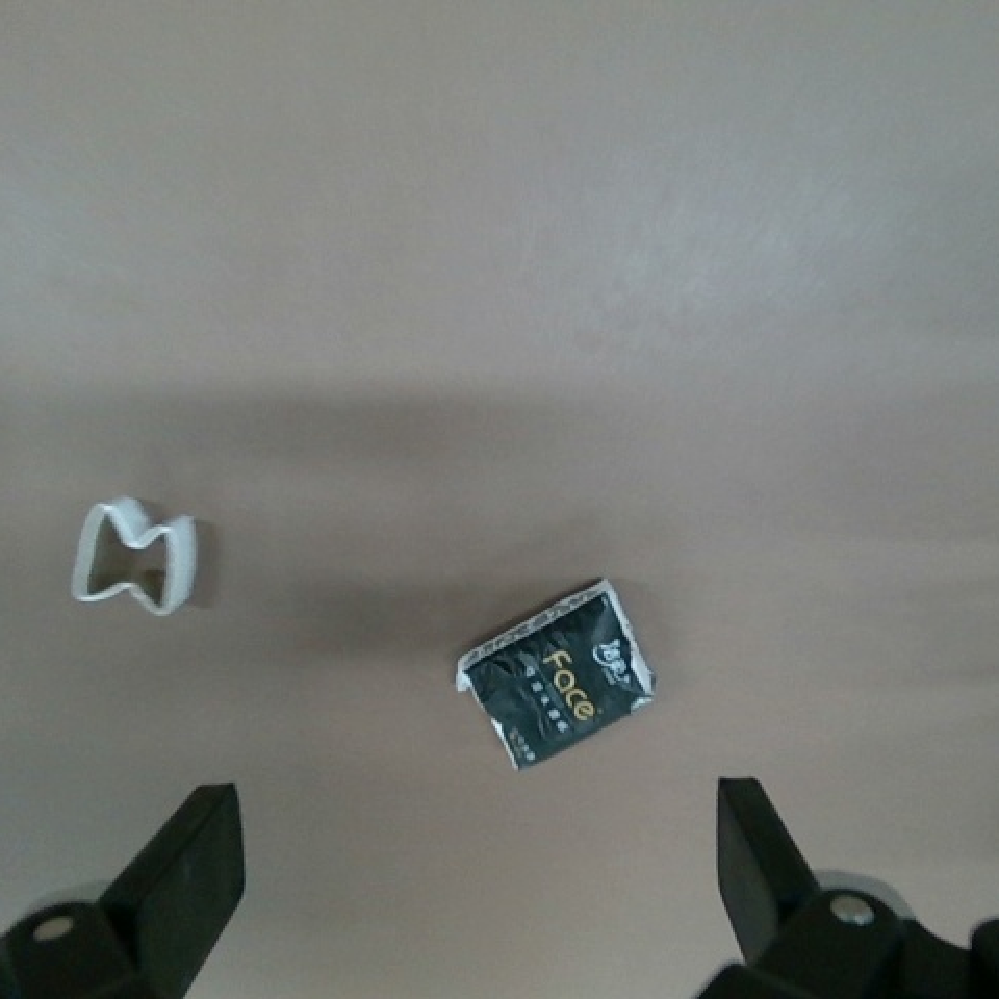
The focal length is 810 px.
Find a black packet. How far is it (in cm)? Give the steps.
Position in the image: (562, 675)
Edge pixels: (487, 715), (634, 636)
Size in pixels = √((634 − 487)² + (715 − 636)²) = 167 px
Actual size ≈ 7.2 cm
Depth = focal length × actual size ÷ size in pixels = 810 × 7.2 ÷ 167 = 34.9 cm
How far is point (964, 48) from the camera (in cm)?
29.7
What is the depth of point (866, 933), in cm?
9.9
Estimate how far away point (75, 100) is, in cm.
31.2
